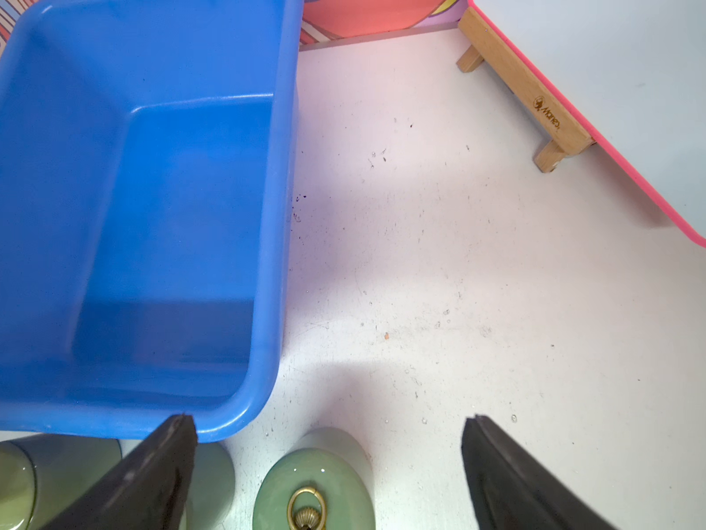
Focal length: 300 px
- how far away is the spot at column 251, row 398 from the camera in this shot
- 17.2 cm
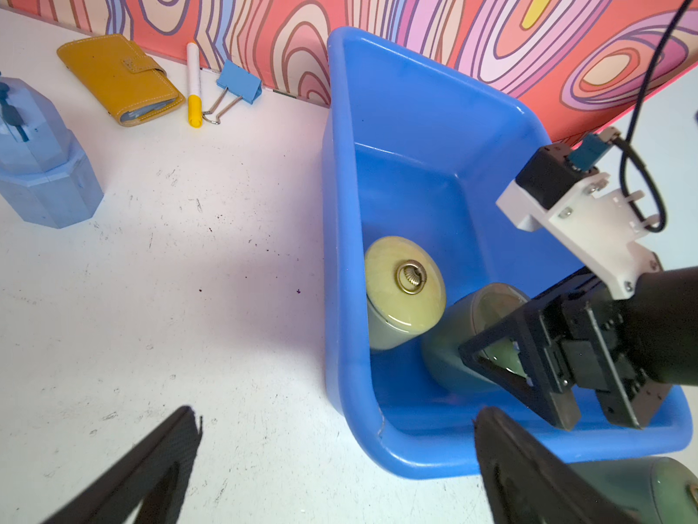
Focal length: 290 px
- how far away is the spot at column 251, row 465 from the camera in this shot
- 22.1 cm
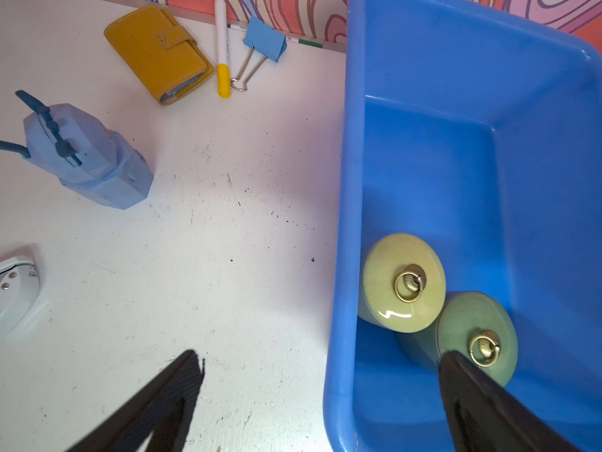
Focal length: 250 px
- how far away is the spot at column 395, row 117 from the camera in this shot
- 35.3 cm
